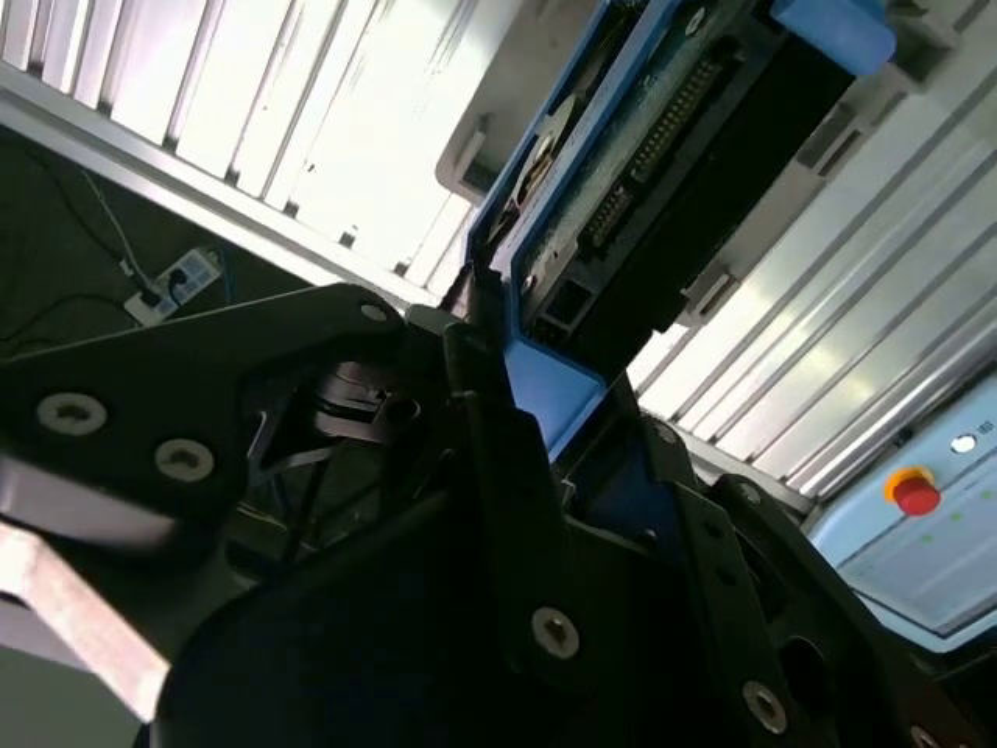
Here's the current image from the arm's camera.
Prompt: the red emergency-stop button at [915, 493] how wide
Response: 32 mm.

